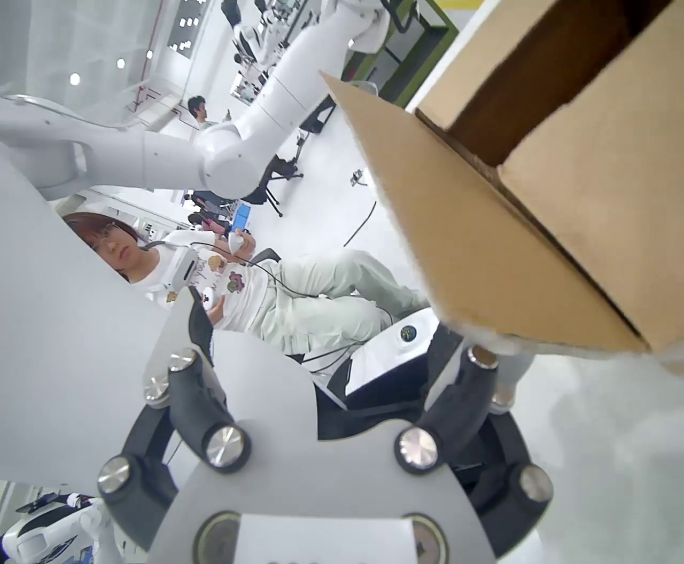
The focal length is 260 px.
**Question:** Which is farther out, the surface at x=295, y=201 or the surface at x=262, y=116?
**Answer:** The surface at x=295, y=201.

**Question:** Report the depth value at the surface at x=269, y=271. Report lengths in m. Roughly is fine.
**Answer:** 1.02 m.

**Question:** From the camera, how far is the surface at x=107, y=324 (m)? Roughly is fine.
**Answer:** 0.26 m.

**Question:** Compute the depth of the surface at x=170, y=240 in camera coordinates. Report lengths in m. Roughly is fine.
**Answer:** 0.90 m.

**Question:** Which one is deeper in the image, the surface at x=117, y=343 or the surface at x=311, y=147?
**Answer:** The surface at x=311, y=147.

